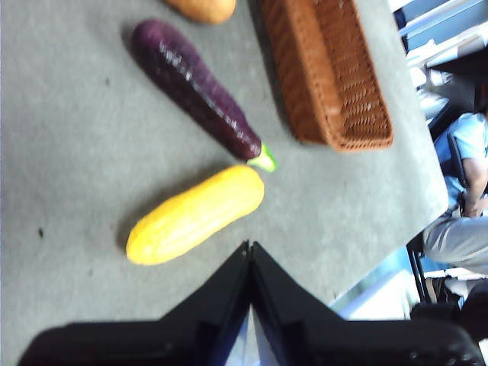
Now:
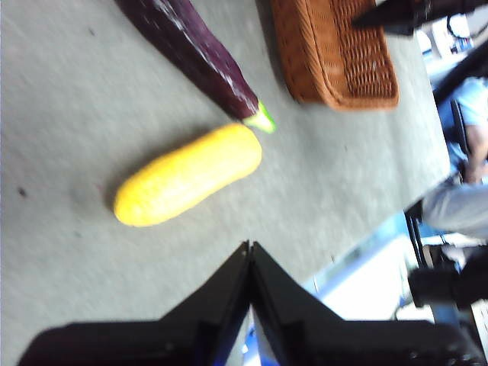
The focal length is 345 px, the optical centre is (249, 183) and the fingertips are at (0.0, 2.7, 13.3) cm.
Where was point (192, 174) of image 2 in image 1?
[199, 214]
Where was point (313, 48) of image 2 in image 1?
[315, 94]
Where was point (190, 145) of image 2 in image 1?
[197, 186]
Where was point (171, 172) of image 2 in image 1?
[179, 212]
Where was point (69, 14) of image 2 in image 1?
[87, 66]
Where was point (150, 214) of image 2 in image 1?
[159, 253]
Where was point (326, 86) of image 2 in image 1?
[327, 128]
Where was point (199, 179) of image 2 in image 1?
[205, 219]
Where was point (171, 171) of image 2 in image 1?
[179, 211]
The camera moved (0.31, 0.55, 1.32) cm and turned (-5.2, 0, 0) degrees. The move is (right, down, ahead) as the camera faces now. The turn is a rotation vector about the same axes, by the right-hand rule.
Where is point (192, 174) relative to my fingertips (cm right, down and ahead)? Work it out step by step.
In image 1: (199, 214)
Lens distortion: small
Without the rotation = (199, 214) rotated by (5.2, 0, 0) degrees = (199, 183)
Parallax in y = 183 − 174 = 9 px, too small to triangulate
Depth ≈ 24.3 cm
Right of the camera = (x − centre x) × depth / focal length = (192 − 249) × 24.3 / 345 = -4.0 cm
Down from the camera = (y − centre y) × depth / focal length = (174 − 183) × 24.3 / 345 = -0.6 cm
Offset = (right, down, depth) − fingertips = (-4.0, -0.6, 24.3) − (0.0, 2.7, 13.3) = (-4.0, -3.3, 11.0) cm
Is that point where the fingertips would close? no
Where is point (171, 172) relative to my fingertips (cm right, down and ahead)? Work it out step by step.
In image 1: (179, 212)
Lens distortion: small
Without the rotation = (179, 212) rotated by (5.2, 0, 0) degrees = (179, 181)
Parallax in y = 181 − 172 = 9 px, too small to triangulate
Depth ≈ 23.3 cm
Right of the camera = (x − centre x) × depth / focal length = (171 − 249) × 23.3 / 345 = -5.3 cm
Down from the camera = (y − centre y) × depth / focal length = (172 − 183) × 23.3 / 345 = -0.7 cm
Offset = (right, down, depth) − fingertips = (-5.3, -0.7, 23.3) − (0.0, 2.7, 13.3) = (-5.3, -3.4, 10.0) cm
Is that point where the fingertips would close? no
